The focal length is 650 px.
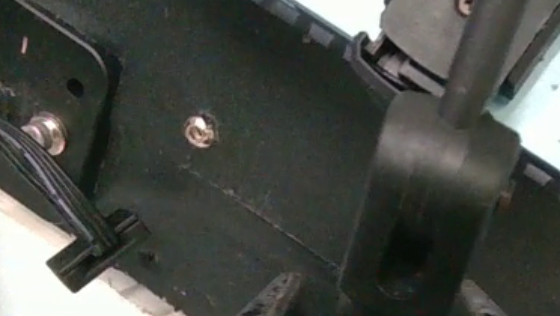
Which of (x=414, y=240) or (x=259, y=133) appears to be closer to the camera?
(x=414, y=240)

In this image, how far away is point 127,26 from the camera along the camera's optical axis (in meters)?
0.199

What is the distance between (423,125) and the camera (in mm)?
79

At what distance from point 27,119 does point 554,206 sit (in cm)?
16.5

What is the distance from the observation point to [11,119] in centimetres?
22.6

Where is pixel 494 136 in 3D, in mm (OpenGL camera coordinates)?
(27, 3, -78)

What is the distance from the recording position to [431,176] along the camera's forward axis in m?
0.078

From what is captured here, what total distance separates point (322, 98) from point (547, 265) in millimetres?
76

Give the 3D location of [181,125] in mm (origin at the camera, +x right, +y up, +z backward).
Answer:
(-29, 9, -203)

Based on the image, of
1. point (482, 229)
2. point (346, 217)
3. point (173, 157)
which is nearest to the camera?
point (482, 229)

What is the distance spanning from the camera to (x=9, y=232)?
270mm

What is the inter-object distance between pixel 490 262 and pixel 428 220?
0.103 metres

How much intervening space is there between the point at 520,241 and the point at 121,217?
0.412 ft

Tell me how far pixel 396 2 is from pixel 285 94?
0.263 ft

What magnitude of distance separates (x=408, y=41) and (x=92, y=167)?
0.144 metres

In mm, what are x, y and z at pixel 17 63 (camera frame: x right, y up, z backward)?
(-80, 28, -217)

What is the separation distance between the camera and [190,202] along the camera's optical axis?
8.44 inches

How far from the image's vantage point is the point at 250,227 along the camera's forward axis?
0.207 m

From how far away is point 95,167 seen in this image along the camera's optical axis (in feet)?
0.733

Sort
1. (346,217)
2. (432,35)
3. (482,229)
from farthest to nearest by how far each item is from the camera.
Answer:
(346,217)
(432,35)
(482,229)

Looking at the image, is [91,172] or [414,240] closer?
[414,240]

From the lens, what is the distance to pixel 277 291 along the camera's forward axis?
130 millimetres

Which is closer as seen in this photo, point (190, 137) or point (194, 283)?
point (190, 137)
